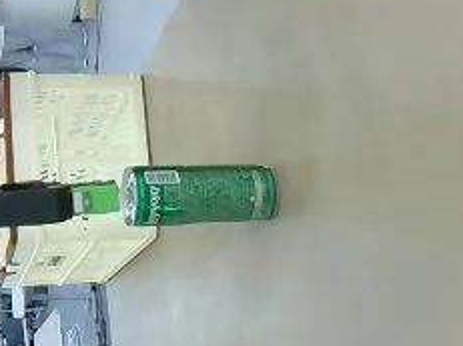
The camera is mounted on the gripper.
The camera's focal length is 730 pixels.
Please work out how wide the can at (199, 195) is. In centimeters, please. It's about 4.9 cm across.
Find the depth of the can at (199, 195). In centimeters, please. That's 62.2 cm.
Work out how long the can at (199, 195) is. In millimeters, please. Probably 139 mm.
